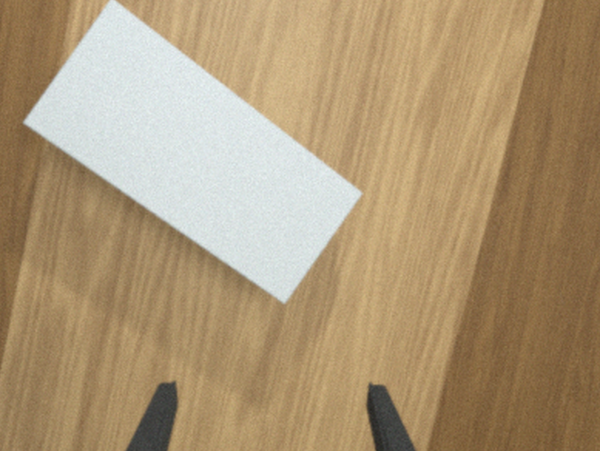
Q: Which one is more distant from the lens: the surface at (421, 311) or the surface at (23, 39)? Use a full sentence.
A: Of the surface at (421, 311) and the surface at (23, 39), the more remote from the camera is the surface at (421, 311).
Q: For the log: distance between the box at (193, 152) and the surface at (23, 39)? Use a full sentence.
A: Between the box at (193, 152) and the surface at (23, 39), the distance is 17 cm.
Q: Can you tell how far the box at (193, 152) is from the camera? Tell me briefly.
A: The depth of the box at (193, 152) is 36 cm.
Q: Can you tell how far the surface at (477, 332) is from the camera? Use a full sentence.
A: From where the picture was taken, the surface at (477, 332) is about 49 cm away.
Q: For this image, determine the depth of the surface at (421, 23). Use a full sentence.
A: The z-distance from the camera to the surface at (421, 23) is 47 cm.
